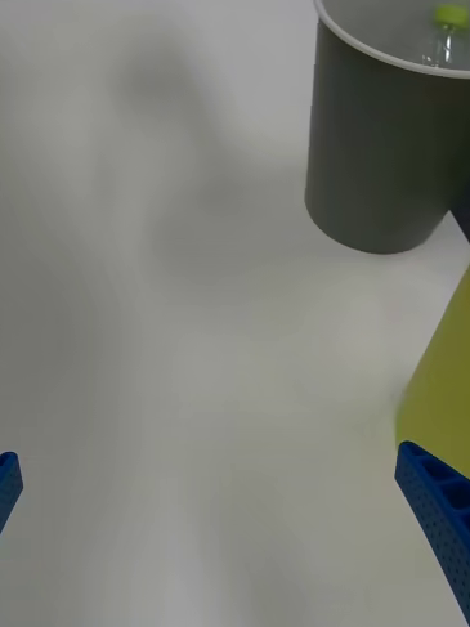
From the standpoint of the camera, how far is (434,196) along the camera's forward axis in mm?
480

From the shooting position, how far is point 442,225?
588 mm

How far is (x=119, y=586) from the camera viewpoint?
15.03 inches

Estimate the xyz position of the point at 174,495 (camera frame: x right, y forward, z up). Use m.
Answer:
(-0.051, 0.422, -0.152)

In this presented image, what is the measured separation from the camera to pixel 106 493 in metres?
0.42

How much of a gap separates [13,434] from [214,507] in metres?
0.19

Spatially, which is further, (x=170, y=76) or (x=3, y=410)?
(x=170, y=76)

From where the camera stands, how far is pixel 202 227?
58.0cm

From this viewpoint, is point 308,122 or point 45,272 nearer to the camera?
point 45,272

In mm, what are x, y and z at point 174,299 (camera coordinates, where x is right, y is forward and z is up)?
(-63, 527, 15)

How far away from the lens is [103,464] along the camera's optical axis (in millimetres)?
432

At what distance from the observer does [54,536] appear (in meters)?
0.40

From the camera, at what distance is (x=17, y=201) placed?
0.59m

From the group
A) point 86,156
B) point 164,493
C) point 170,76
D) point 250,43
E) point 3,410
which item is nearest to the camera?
point 164,493

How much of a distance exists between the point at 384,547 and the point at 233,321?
24.2 centimetres

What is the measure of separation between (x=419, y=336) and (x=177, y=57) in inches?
21.72

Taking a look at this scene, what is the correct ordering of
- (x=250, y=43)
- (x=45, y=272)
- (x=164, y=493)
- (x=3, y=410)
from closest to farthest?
(x=164, y=493) < (x=3, y=410) < (x=45, y=272) < (x=250, y=43)

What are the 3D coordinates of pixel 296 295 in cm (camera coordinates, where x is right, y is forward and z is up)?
(6.4, 53.3, 1.9)

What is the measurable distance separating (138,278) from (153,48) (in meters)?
0.44

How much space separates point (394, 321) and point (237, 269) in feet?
0.56

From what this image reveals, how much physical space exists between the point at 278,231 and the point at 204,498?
30.5 cm

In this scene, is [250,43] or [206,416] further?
[250,43]

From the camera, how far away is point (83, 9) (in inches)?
32.46
